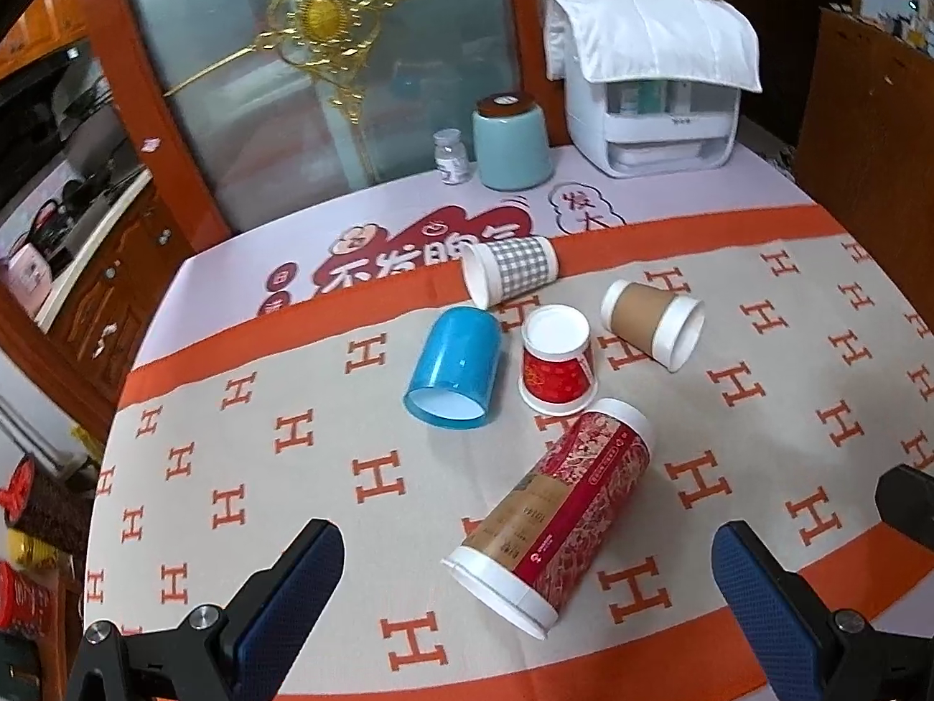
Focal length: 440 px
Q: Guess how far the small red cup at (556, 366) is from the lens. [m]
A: Roughly 0.356 m from the viewpoint.
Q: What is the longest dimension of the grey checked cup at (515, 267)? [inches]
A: That's around 4.2 in.
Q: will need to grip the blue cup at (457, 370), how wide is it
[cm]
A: About 7.1 cm across.
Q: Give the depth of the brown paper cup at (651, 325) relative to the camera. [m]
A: It's about 0.385 m away.
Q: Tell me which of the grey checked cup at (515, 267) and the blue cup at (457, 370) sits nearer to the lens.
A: The blue cup is closer to the camera.
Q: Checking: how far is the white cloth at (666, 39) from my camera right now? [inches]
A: Approximately 16.8 in.
